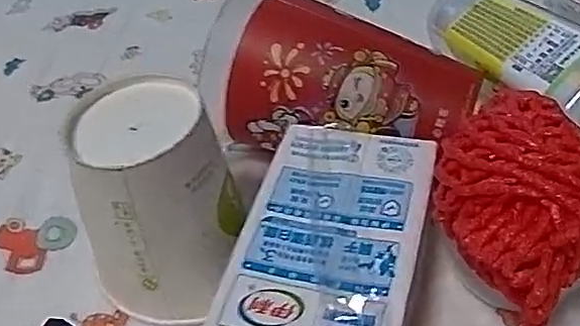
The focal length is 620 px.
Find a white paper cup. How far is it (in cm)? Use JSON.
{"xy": [157, 198], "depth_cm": 20.0}
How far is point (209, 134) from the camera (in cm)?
21.2
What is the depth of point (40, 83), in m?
0.374
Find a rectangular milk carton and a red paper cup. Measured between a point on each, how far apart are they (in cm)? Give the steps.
Rectangular milk carton: at (309, 312), depth ~ 19.6 cm
Red paper cup: at (285, 62), depth ~ 25.8 cm
Difference in the image plane ~ 9.0 cm
Depth difference = 25.8 - 19.6 = 6.2 cm
Total distance = sqrt(difference in the image plane**2 + depth difference**2) = sqrt(9.0**2 + 6.2**2) = 10.9 cm
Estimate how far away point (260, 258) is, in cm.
21.2
